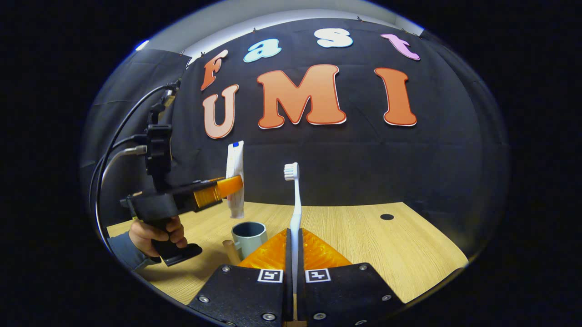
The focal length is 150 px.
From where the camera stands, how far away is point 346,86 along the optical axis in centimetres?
44.3

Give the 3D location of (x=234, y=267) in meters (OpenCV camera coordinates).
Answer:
(-0.035, 0.069, 0.063)

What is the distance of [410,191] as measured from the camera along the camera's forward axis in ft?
1.530

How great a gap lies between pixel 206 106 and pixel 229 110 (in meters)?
0.221

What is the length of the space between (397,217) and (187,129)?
4.007 ft

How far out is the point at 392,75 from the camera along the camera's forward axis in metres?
0.363

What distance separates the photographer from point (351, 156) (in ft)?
1.698

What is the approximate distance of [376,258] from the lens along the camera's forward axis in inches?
8.46

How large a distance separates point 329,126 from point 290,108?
0.174 meters

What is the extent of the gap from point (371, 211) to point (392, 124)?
0.384m

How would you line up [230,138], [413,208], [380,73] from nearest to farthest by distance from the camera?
[380,73], [413,208], [230,138]

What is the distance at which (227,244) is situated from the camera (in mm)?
182

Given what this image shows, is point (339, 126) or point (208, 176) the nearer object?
point (339, 126)

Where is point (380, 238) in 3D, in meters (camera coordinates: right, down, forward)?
(0.231, 0.215, 0.292)

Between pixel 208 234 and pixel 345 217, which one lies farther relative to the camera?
pixel 345 217

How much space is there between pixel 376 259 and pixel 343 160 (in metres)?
0.410

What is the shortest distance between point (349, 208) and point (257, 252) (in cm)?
53.4

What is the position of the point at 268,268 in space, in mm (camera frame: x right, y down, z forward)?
(-17, 75, 73)

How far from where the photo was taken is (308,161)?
576mm

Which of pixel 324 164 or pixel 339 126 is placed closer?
pixel 339 126

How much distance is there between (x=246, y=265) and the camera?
7.3cm

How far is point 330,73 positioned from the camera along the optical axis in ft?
1.448

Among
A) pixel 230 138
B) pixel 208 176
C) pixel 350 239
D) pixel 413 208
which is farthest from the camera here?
pixel 208 176
